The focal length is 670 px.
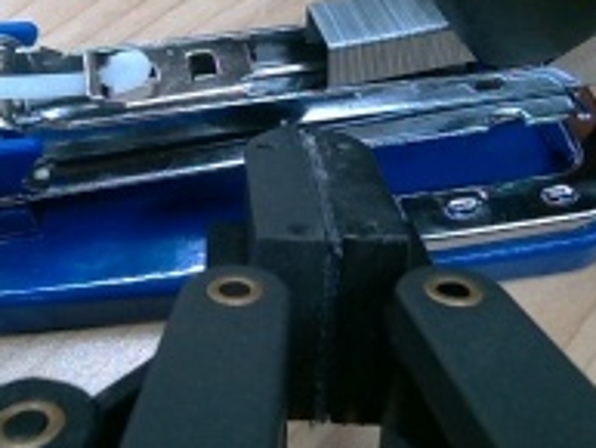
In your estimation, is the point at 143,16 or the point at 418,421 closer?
the point at 418,421

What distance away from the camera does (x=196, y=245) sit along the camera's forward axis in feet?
0.360

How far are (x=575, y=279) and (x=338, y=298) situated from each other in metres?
0.077

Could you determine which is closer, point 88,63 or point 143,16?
point 88,63

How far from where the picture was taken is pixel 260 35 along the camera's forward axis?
0.349 ft

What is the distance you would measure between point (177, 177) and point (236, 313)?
0.047 metres

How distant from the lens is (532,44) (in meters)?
0.100

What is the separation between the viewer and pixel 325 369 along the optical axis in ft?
0.243

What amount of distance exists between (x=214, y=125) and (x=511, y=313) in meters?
0.054

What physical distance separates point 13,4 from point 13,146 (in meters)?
0.074

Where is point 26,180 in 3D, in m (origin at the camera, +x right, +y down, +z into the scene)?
(-0.042, -0.007, 0.099)

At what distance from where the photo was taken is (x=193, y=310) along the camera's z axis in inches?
2.47

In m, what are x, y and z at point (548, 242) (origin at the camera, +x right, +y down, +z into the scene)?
(0.043, 0.003, 0.122)

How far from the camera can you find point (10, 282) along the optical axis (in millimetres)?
102

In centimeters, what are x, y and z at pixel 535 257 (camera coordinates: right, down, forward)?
(4.2, 0.6, 12.3)

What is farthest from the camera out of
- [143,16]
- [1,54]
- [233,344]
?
[143,16]

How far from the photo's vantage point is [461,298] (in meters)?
0.071

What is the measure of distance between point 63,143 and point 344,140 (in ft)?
0.138

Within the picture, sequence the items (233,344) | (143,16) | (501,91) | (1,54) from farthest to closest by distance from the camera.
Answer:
(143,16)
(501,91)
(1,54)
(233,344)

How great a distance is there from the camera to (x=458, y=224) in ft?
0.377

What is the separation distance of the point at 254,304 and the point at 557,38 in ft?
0.213

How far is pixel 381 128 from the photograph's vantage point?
4.44 inches
